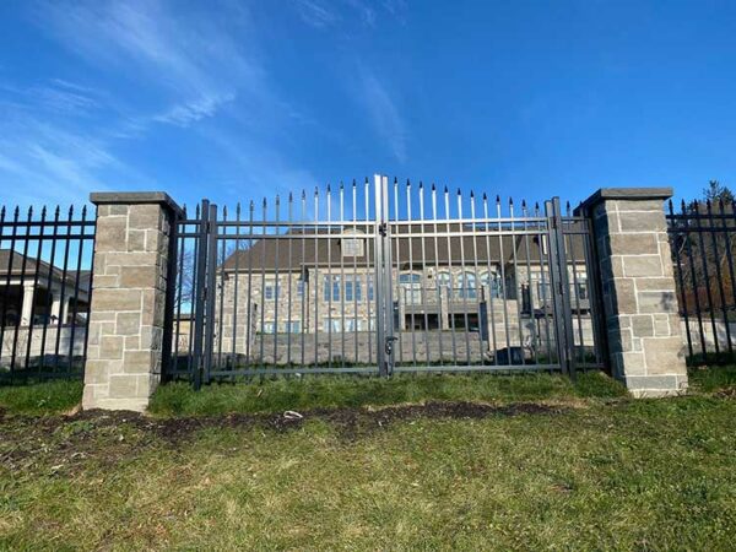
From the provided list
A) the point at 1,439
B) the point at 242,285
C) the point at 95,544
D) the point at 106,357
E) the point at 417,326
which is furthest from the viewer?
the point at 417,326

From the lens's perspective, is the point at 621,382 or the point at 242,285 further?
the point at 242,285

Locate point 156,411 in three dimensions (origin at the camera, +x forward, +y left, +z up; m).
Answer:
(4.74, 2.06, -1.32)

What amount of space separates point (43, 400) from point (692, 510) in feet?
17.8

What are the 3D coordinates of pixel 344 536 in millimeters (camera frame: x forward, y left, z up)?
(2432, 120, -1302)

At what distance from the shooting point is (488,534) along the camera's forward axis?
7.89ft

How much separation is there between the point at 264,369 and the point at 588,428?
3171mm

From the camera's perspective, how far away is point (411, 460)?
3.32m

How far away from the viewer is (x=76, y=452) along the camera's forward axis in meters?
3.63

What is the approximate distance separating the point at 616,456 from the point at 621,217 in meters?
2.97

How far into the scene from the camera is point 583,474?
3.02 meters

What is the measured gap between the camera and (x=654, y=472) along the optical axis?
2979 mm

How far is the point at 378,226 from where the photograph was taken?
5.41 metres

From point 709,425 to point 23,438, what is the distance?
5461 mm

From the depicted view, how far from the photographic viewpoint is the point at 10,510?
2.76 meters

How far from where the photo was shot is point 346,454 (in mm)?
3463

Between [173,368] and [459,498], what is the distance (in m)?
3.68

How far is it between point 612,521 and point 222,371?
3.93 metres

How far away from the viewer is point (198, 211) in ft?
17.8

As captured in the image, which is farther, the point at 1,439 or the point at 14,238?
the point at 14,238

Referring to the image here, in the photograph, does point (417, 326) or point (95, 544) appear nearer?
point (95, 544)

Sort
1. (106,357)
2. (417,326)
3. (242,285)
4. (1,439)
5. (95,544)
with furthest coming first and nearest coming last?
(417,326) → (242,285) → (106,357) → (1,439) → (95,544)

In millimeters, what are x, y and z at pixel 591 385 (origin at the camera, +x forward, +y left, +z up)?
(5031, -2314, -1135)
